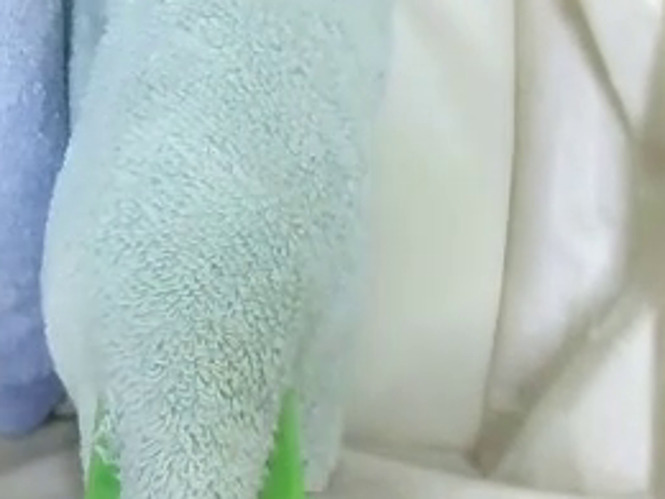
What's the distance from my viewpoint to the grey-green towel at 216,231 (cm)? Leave out the unit. 13.0
How much is the distance from the grey-green towel at 216,231 to the surface at 540,354 (cm)? Leave out the unit. 20.4
Tell me how far into the scene the surface at 425,85 sits, measured from the camera. In cm, please. Leave out the unit. 31.1
Say the depth of the surface at 193,8. In cm, please. Leave out the unit. 14.5
How far is the surface at 24,80 from where the picture was taken (cm)? Leave out the unit. 19.5
Tell me if the surface at 108,474 is beyond 27 centimetres from the camera. no
Let me know the depth of the surface at 438,244. In cm, please. Leave out the unit. 31.7
